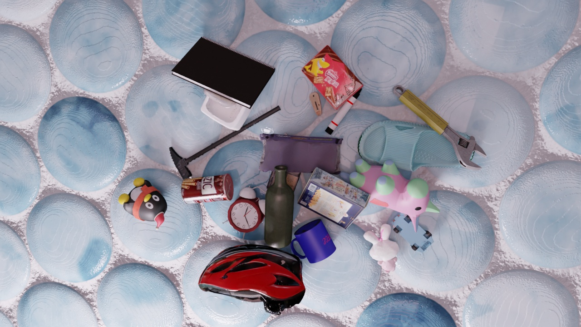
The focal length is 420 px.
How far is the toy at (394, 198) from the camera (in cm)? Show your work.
Opposite edges: (355, 161), (438, 212)
True span ≈ 23.6 cm
Apparent span = √((438 − 355)² + (212 − 161)²) = 97 px
Distance from the camera = focal length × true span ÷ apparent span = 420 × 23.6 ÷ 97 = 102.2 cm
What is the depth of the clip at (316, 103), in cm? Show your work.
Opposite edges: (313, 92), (318, 116)
True span ≈ 6.1 cm
Apparent span = √((318 − 313)² + (116 − 92)²) = 25 px
Distance from the camera = focal length × true span ÷ apparent span = 420 × 6.1 ÷ 25 = 102.5 cm
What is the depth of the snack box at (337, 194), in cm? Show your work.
Opposite edges: (306, 184), (360, 212)
True span ≈ 15.0 cm
Apparent span = √((360 − 306)² + (212 − 184)²) = 61 px
Distance from the camera = focal length × true span ÷ apparent span = 420 × 15.0 ÷ 61 = 103.3 cm
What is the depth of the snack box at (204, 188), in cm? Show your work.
Opposite edges: (181, 191), (233, 186)
True span ≈ 13.8 cm
Apparent span = √((233 − 181)² + (191 − 186)²) = 52 px
Distance from the camera = focal length × true span ÷ apparent span = 420 × 13.8 ÷ 52 = 111.5 cm
